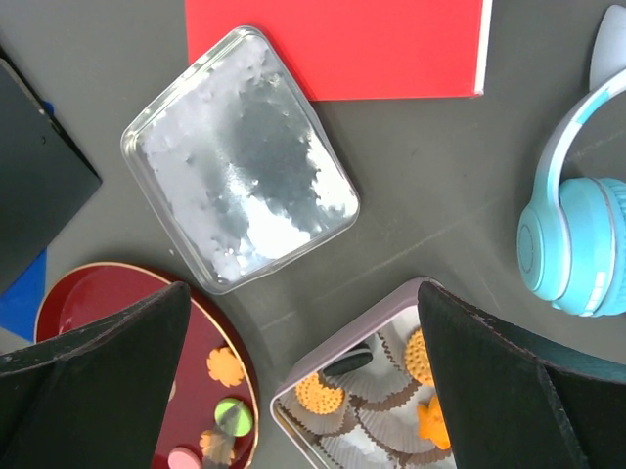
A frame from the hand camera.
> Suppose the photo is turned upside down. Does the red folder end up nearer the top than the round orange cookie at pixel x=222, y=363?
no
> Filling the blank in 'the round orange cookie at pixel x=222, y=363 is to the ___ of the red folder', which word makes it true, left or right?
left
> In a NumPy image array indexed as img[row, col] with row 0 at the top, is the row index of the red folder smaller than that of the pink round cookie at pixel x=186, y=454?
yes
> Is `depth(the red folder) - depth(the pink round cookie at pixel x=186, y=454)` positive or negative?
negative
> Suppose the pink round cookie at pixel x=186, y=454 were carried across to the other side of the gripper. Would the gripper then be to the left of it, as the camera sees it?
yes
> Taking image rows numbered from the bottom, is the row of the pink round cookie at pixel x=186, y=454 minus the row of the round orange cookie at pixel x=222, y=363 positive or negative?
negative
